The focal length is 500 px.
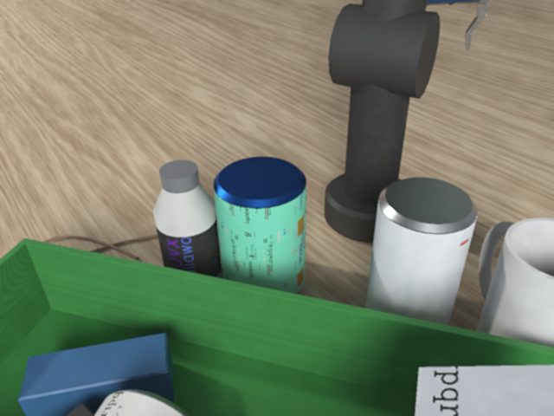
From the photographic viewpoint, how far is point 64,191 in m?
0.585

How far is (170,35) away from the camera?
1.106m

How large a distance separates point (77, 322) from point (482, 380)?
32.2 centimetres

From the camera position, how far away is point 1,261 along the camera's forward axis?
36.7 cm

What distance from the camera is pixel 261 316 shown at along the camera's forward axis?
1.145 ft

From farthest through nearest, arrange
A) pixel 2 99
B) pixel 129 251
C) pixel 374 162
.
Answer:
pixel 2 99
pixel 129 251
pixel 374 162

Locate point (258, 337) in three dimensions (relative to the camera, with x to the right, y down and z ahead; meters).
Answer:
(-0.014, 0.095, 0.363)

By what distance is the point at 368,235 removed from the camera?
486mm

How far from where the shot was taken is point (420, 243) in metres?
0.323

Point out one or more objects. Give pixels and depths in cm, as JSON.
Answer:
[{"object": "block", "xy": [96, 375], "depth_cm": 32.8}, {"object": "bottle", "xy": [187, 221], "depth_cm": 38.9}, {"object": "can", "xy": [420, 249], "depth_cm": 32.5}]

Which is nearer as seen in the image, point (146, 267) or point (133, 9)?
point (146, 267)

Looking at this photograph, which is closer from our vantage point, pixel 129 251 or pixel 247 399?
pixel 247 399

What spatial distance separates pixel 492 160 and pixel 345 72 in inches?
11.84

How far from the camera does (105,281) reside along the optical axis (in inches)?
14.99

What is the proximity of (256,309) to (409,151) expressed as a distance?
38.5 cm

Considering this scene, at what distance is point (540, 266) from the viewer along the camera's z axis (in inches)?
13.85

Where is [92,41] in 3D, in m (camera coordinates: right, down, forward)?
(-0.404, -0.364, 1.084)

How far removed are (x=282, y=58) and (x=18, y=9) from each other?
2.760 ft
